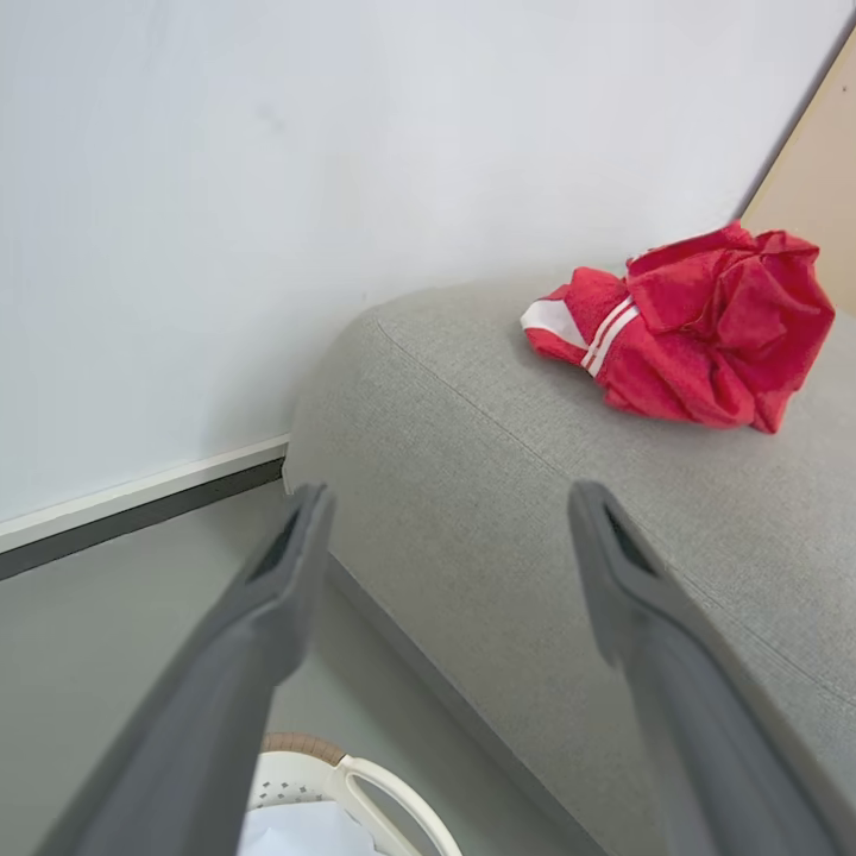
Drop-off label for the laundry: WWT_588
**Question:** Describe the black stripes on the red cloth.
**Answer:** The stripes are white, not black.

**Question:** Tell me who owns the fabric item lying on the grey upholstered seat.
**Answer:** Can't tell from the photo.

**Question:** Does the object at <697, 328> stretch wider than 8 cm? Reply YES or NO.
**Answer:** YES

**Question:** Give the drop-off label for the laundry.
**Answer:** The drop-off label for the laundry is WWT_588.

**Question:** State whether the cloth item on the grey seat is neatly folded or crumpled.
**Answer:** Crumpled.

